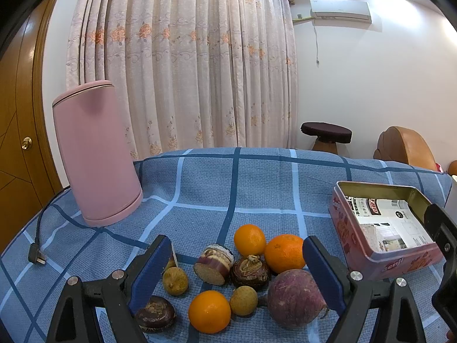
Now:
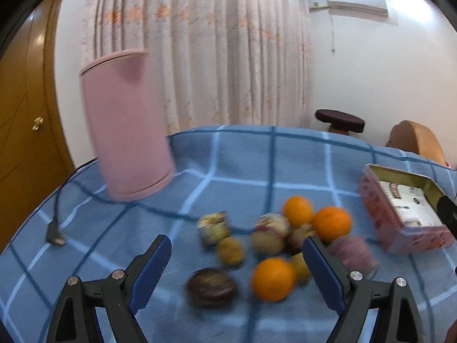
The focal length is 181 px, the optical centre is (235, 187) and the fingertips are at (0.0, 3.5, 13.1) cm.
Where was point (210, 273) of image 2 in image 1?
[153, 300]
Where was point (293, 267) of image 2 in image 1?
[232, 300]
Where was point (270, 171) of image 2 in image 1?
[232, 195]
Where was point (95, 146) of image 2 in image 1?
[67, 174]
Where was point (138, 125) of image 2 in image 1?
[102, 156]
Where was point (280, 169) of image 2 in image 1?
[243, 193]
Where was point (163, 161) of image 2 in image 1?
[130, 188]
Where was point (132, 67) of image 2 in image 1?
[96, 99]
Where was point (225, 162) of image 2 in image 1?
[187, 188]
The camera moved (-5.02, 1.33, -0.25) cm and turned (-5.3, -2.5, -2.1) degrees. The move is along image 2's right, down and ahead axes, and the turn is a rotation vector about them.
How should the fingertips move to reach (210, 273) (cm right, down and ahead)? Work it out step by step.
Match in image 1: (153, 300)
Lens distortion: too large to triangulate
Depth ≈ 13.4 cm
Right of the camera ≈ -2.0 cm
Down from the camera ≈ 7.0 cm
Offset = (right, down, depth) - fingertips = (-2.0, 7.0, 13.4) - (0.0, 3.5, 13.1) = (-2.0, 3.5, 0.3) cm
Between the fingers? no
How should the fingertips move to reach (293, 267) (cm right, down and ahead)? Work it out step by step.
Match in image 1: (232, 300)
Lens distortion: too large to triangulate
Depth ≈ 14.2 cm
Right of the camera ≈ 5.1 cm
Down from the camera ≈ 7.0 cm
Offset = (right, down, depth) - fingertips = (5.1, 7.0, 14.2) - (0.0, 3.5, 13.1) = (5.1, 3.5, 1.1) cm
Between the fingers? no
